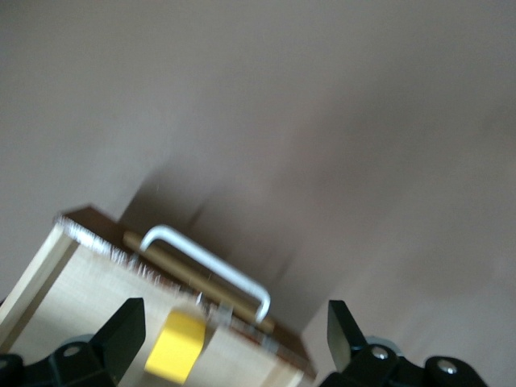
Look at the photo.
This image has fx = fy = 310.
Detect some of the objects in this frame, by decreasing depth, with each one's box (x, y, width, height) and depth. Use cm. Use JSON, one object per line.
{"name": "wooden drawer box", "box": [0, 207, 315, 180], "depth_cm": 38.0}
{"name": "yellow block", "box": [145, 310, 61, 74], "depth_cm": 35.9}

